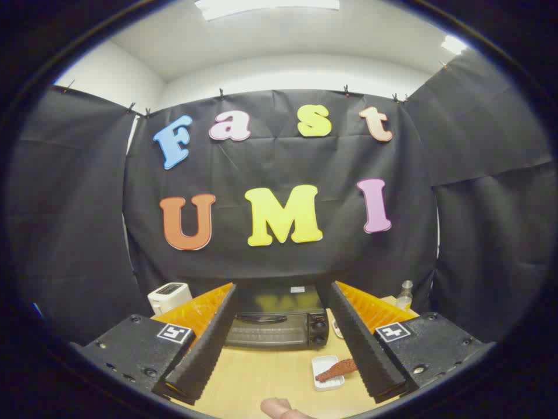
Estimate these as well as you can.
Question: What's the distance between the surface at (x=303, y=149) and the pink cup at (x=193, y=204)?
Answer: I don't see a pink cup.

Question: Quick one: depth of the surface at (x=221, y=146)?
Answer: The z-distance from the camera to the surface at (x=221, y=146) is 36.2 inches.

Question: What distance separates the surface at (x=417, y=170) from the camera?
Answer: The surface at (x=417, y=170) appears at a camera distance of 34.2 inches.

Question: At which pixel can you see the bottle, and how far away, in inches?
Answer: (x=405, y=295), 18.8 inches

